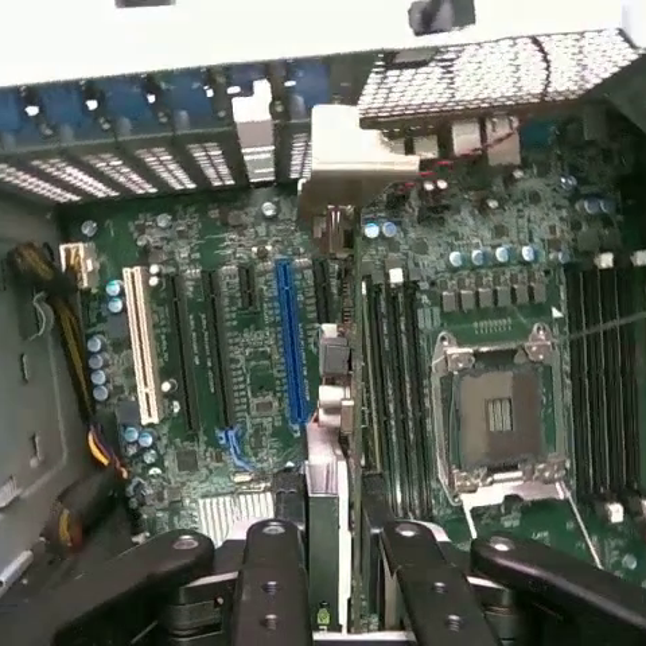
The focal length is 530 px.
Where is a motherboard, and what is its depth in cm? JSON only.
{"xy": [499, 275], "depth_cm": 29.5}
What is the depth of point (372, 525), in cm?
11.5
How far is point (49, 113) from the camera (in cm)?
17.1
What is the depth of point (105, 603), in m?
0.082
